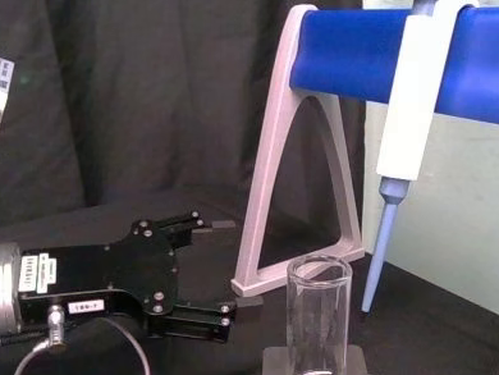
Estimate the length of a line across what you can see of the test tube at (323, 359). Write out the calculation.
True size ≈ 1.5 cm
Endpoints: (290, 359), (345, 360)
Size in the image = sqrt((345 - 290)^2 + (360 - 359)^2) = 55 px
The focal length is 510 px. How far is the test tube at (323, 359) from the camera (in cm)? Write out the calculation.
Distance from the camera = focal length * true size / size in the image = 510 * 1.5 / 55 = 13.9 cm
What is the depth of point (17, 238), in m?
0.64
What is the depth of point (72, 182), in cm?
71.6
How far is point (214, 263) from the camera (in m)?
0.58
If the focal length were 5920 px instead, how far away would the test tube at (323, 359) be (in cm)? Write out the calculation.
Distance from the camera = focal length * true size / size in the image = 5920 * 1.5 / 55 = 161.5 cm
